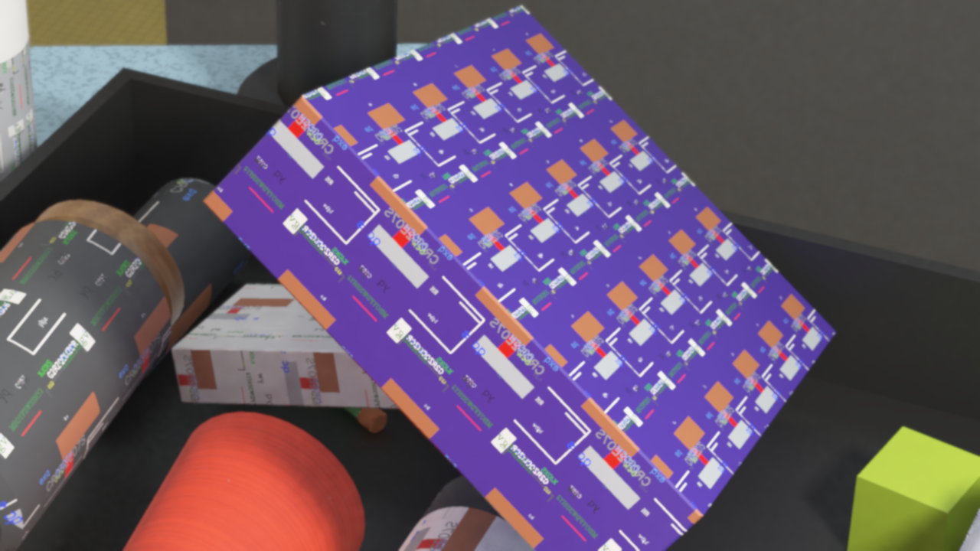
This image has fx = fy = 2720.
| which nearer point 238,242 vs the box at pixel 528,283 | The box at pixel 528,283. |
| which nearer point 805,439 vs point 197,526 | Point 197,526. |
| which nearer the jar at pixel 73,343 vs point 165,356 | The jar at pixel 73,343. |
